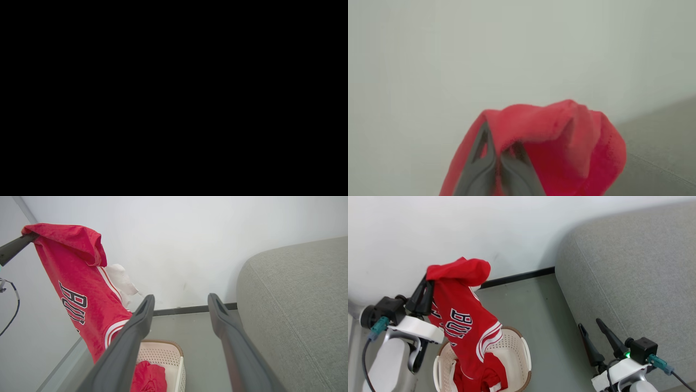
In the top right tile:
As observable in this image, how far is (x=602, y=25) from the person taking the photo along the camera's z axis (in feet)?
1.923

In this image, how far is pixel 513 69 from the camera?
1.634ft

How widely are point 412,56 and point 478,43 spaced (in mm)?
122

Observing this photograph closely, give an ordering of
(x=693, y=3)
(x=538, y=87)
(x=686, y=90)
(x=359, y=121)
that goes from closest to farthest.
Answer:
(x=359, y=121), (x=538, y=87), (x=693, y=3), (x=686, y=90)

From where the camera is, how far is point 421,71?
402 millimetres

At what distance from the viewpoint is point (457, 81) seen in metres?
0.442

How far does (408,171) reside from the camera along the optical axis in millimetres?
444

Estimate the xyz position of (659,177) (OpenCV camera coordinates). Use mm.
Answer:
(260, 151, 467)

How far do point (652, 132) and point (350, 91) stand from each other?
1.987 feet

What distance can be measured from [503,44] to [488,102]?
12.3 cm

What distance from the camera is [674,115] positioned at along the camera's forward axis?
24.26 inches

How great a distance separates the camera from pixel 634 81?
0.720 metres

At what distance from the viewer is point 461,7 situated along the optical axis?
405mm

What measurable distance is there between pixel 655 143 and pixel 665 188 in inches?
3.73

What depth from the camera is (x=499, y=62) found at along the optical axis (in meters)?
0.477

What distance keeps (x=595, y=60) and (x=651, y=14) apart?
8.77 inches

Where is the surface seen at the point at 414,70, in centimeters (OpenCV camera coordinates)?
(-18.8, -4.8, 39.7)

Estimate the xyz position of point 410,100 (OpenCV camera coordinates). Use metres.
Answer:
(-0.202, 0.006, 0.407)

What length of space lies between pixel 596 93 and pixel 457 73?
1.257ft

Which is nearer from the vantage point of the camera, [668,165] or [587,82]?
[668,165]

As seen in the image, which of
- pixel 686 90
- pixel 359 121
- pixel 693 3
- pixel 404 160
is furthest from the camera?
pixel 686 90

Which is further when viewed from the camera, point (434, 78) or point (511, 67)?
point (511, 67)

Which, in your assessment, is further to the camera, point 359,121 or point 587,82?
point 587,82
